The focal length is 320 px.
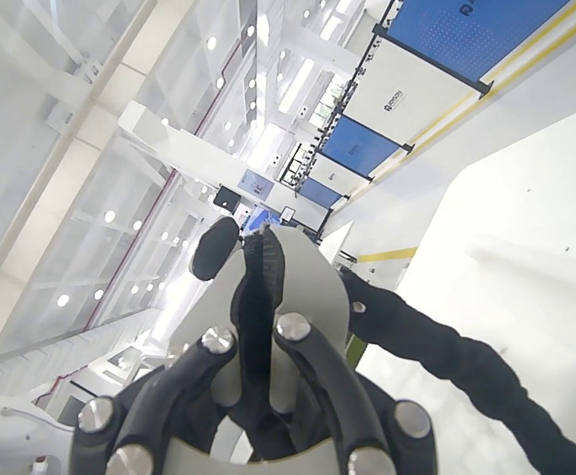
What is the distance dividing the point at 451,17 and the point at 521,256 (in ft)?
9.83

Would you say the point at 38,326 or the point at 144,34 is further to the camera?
the point at 38,326

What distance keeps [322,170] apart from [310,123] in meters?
2.01

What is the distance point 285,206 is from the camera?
18.143 ft

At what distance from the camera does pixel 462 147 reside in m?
2.79

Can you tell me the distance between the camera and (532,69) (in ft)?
7.85

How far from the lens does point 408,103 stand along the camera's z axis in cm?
351.2

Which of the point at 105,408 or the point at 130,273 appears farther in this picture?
the point at 130,273

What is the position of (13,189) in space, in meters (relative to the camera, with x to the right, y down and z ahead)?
(-3.499, -0.625, 3.698)

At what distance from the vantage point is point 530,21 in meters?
2.38

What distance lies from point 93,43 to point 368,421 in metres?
5.20

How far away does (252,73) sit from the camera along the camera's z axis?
691.2 centimetres

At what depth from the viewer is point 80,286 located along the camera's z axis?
559.7cm

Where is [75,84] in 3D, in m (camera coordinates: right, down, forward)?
(-2.660, -1.943, 3.809)

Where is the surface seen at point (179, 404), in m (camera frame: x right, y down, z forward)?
(-0.024, 0.038, 0.067)

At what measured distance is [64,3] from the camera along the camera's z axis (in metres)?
3.30

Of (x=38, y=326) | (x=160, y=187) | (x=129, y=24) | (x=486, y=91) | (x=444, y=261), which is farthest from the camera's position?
(x=160, y=187)

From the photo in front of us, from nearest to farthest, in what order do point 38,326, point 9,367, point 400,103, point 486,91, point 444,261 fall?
1. point 444,261
2. point 486,91
3. point 400,103
4. point 9,367
5. point 38,326

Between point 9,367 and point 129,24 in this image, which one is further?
point 9,367

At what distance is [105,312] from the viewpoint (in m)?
6.49

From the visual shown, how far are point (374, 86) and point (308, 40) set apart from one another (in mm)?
3942

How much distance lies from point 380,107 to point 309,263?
4.01 m

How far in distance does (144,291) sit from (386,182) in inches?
215.01
